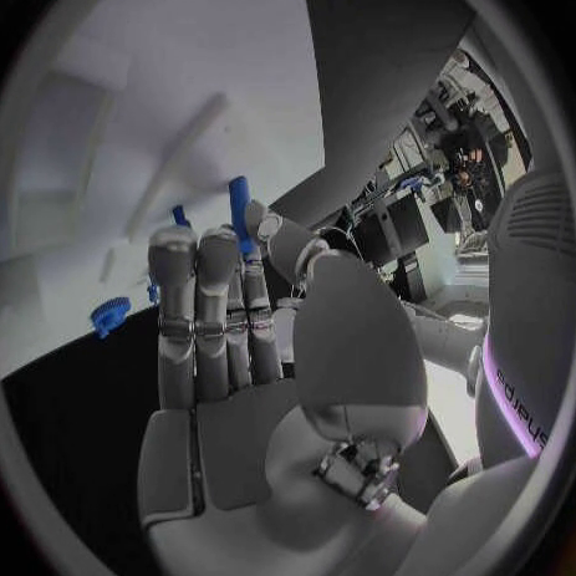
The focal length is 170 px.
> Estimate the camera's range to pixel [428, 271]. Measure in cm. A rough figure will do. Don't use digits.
Two hundred forty-one centimetres
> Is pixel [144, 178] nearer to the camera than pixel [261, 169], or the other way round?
Pixel [144, 178]
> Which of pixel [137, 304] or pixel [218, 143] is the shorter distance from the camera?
Pixel [218, 143]
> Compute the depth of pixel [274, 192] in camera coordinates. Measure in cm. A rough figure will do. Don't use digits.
Nineteen centimetres
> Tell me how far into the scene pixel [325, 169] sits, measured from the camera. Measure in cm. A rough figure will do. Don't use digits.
Twenty centimetres
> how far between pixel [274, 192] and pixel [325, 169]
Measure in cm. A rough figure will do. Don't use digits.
Eight centimetres
